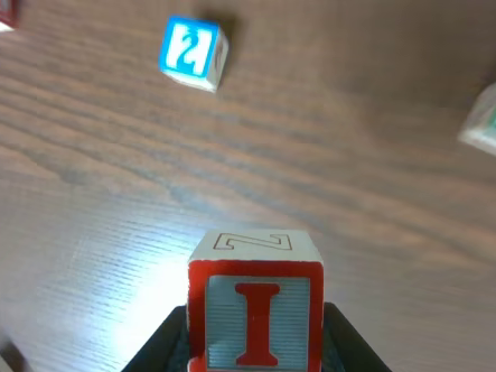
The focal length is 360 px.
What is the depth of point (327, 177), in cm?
22.7
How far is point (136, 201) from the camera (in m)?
0.247
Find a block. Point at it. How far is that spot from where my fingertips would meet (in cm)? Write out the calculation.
Where the fingertips would meet: pixel (247, 333), depth ≈ 9.5 cm
Block: pixel (255, 298), depth ≈ 7.9 cm
Forward = object depth − fingertip depth = 7.9 − 9.5 = -1.6 cm
Right of the fingertips ≈ 0.2 cm
Down from the fingertips ≈ -1.3 cm
Straight-line distance = √(forward² + right² + down²) = √((-1.6)² + 0.2² + (-1.3)²) = 2.1 cm
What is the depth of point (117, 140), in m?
0.245
